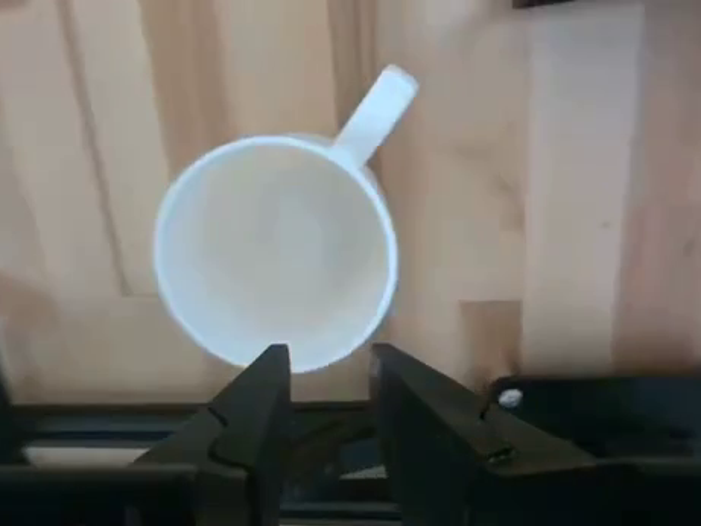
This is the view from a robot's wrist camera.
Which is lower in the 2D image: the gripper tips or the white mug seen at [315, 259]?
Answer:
the gripper tips
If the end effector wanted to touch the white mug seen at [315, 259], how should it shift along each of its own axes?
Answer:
0.006 metres to the right, 0.022 metres down, 0.137 metres forward
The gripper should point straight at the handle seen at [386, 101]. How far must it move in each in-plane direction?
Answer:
0.038 metres to the right, 0.052 metres up
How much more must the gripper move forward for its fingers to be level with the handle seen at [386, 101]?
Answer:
around 0.149 metres
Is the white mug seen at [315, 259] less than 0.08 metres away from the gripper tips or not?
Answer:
no
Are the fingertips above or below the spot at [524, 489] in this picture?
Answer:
above
